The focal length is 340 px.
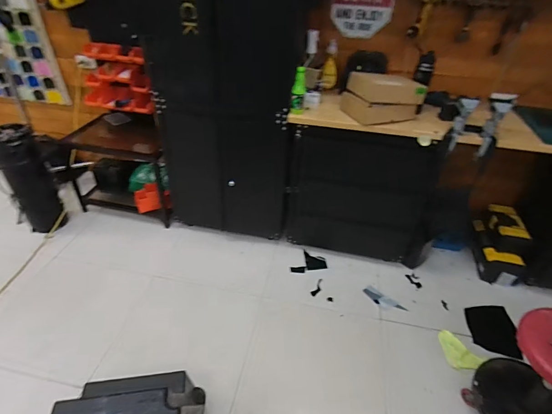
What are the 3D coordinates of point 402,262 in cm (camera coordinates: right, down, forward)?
(72.0, 31.8, 191.6)

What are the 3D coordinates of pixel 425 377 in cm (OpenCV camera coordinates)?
(63.4, 72.2, 142.1)

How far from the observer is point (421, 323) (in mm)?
1685

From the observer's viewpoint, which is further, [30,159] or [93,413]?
[30,159]

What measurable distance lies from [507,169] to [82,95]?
8.084 feet

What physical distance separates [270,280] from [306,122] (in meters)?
0.87

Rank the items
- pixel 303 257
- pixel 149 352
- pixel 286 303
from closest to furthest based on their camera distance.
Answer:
pixel 149 352 < pixel 286 303 < pixel 303 257

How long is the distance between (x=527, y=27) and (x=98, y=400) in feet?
7.40

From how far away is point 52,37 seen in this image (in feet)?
7.15

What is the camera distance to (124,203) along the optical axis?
7.737 feet

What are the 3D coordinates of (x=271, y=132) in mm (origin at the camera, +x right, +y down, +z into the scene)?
(-20, -359, 1618)

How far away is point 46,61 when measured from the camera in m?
2.21

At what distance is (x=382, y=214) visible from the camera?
1806 millimetres

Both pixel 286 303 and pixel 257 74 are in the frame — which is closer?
pixel 257 74

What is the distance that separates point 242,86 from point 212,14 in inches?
11.85

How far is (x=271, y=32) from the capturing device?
4.197 feet

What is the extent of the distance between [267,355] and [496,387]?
36.79 inches

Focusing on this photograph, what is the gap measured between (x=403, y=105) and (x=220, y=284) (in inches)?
51.02

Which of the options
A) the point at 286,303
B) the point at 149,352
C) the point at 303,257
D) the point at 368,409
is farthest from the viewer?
the point at 303,257

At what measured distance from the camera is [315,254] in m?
2.01

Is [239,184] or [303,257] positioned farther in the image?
[303,257]

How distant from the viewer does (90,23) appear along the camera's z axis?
1.97 meters

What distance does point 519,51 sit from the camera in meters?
1.66
